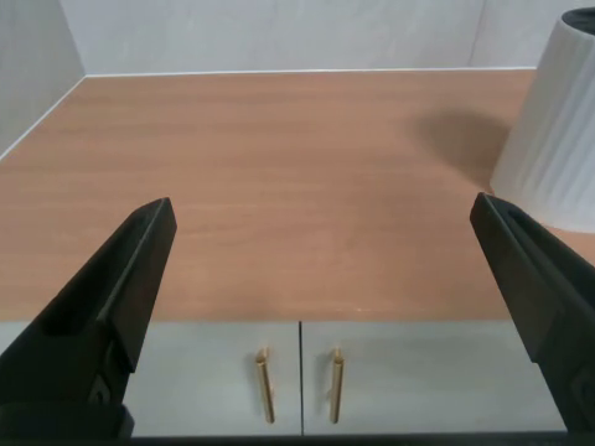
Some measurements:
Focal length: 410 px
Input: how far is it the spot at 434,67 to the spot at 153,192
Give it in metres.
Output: Taking depth into account, the spot at 434,67 and the spot at 153,192 are 0.620 metres apart.
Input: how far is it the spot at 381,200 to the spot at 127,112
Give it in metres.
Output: Taking depth into account, the spot at 381,200 and the spot at 127,112 are 0.470 metres apart.
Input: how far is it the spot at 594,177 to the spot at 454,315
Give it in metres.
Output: Taking depth into account, the spot at 594,177 and the spot at 454,315 are 0.216 metres apart.
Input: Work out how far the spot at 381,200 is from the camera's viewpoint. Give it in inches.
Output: Seen from the camera, the spot at 381,200 lies at a depth of 19.8 inches.
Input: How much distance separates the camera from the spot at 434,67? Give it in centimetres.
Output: From where the picture was taken, the spot at 434,67 is about 82.5 centimetres away.
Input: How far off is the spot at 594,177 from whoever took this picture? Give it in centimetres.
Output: In camera coordinates, the spot at 594,177 has a depth of 42.1 centimetres.
